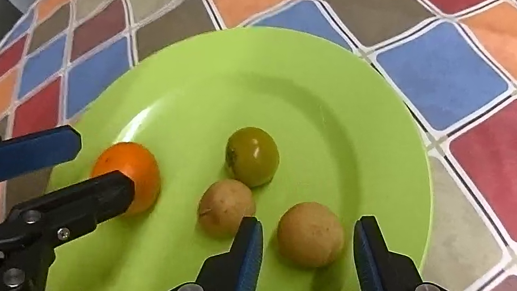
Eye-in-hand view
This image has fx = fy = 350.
Drawing a vertical line through the round brown fruit at <225, 203>, how many of the speckled tan fruit at <310, 231> and the round brown fruit at <225, 203> lie strictly to its right in the picture: none or one? Answer in JSON.
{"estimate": "one"}
Suppose the speckled tan fruit at <310, 231> is centered in the frame; which way should the camera turn to center the round brown fruit at <225, 203> instead, left or right? Answer in JSON.
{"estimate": "left"}
Tap the small orange at <127, 157> on its side nearest the green fruit at <250, 157>. Does it scoot right or left as the camera sees it? Answer in JSON.
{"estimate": "left"}
Suppose you tipped the photo onto its side so its top edge faced right. Which of the small orange at <127, 157> or the round brown fruit at <225, 203> would sit nearer the right edge? Answer in JSON.
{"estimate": "the small orange"}
